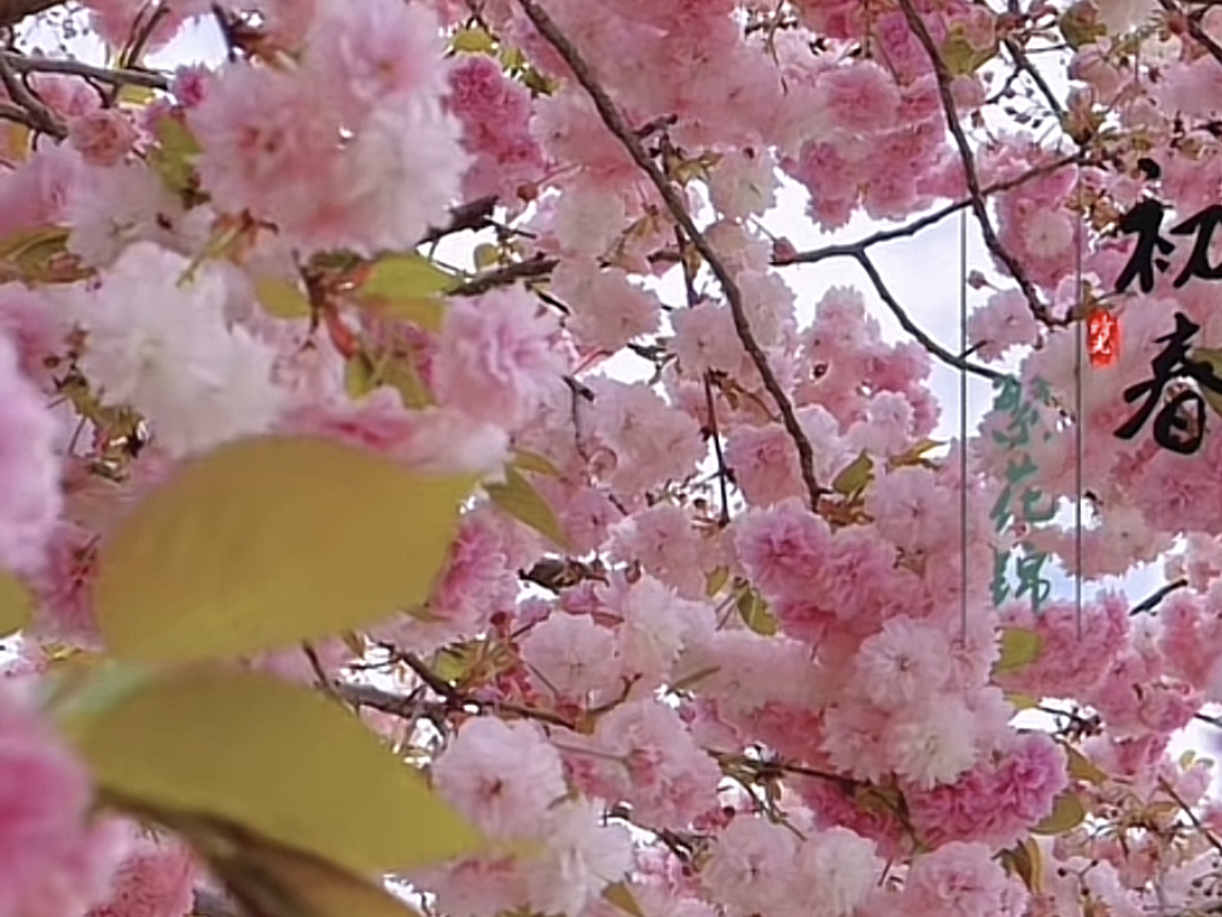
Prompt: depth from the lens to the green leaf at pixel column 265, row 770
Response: 73.2 cm

